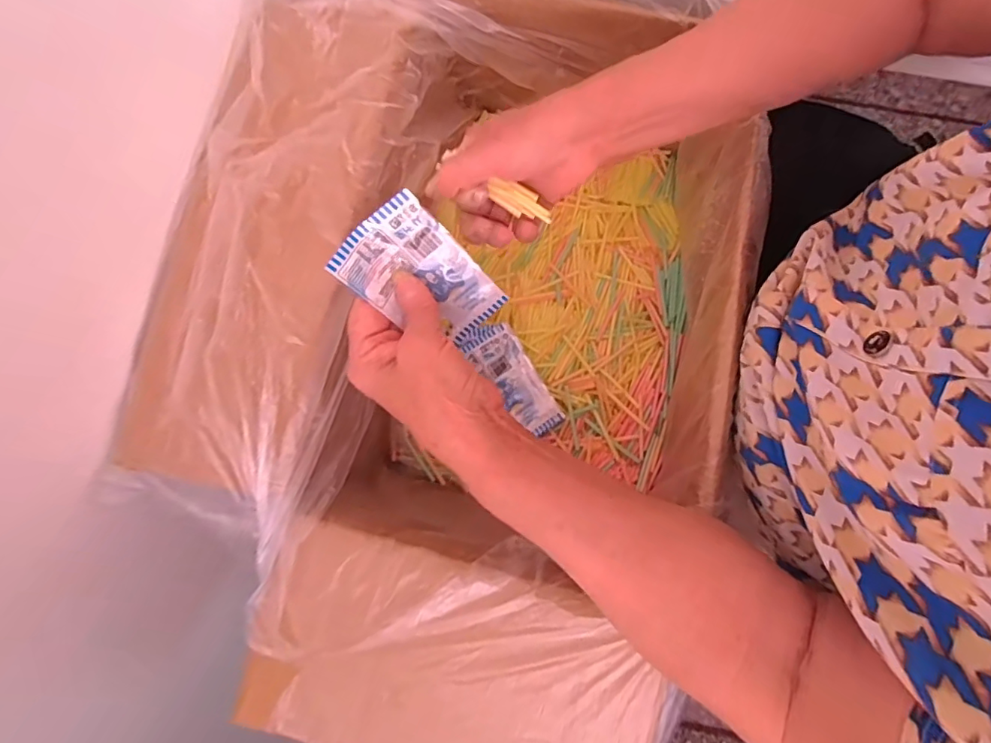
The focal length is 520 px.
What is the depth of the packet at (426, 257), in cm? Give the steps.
Edge pixels: (358, 225), (464, 335)
Actual size ≈ 9.8 cm
Size in pixels = √((464 − 358)² + (335 − 225)²) = 153 px
Depth = focal length × actual size ÷ size in pixels = 520 × 9.8 ÷ 153 = 33.3 cm
